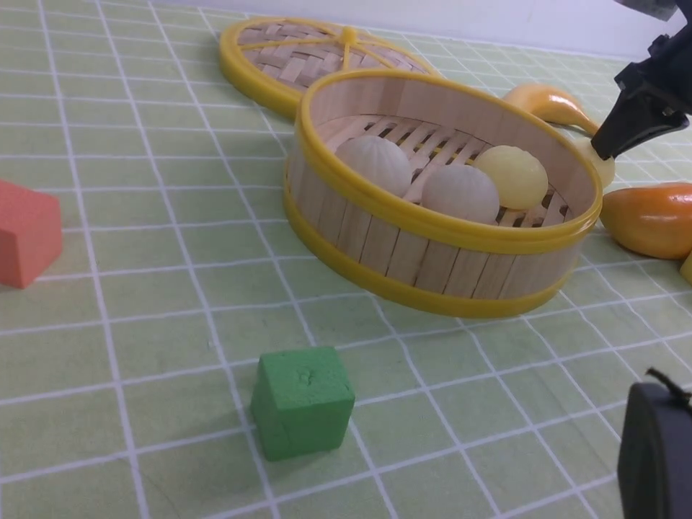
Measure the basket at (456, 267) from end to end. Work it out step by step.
True size ≈ 19.2 cm
Edge pixels: (294, 145), (580, 247)
Apparent size = √((580 - 294)² + (247 - 145)²) = 304 px
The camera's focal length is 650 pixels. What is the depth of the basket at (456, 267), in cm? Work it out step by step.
Depth = focal length · true size / apparent size = 650 · 19.2 / 304 = 41.1 cm
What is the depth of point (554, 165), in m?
0.507
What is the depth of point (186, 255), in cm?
37.4
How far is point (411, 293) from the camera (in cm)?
39.0
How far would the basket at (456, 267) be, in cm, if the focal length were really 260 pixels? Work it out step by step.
Depth = focal length · true size / apparent size = 260 · 19.2 / 304 = 16.4 cm
